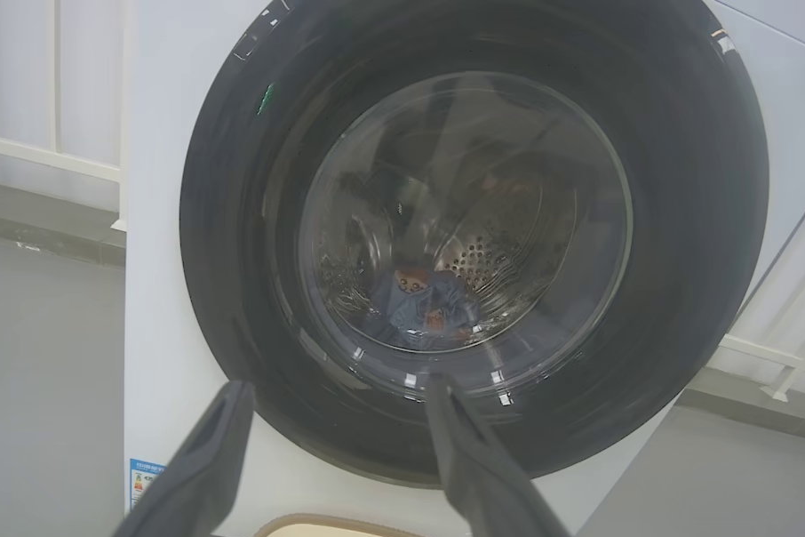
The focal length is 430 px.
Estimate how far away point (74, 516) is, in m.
0.539
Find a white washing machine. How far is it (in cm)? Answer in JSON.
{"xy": [476, 189], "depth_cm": 39.8}
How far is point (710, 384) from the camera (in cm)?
125.5
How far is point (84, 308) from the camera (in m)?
0.918
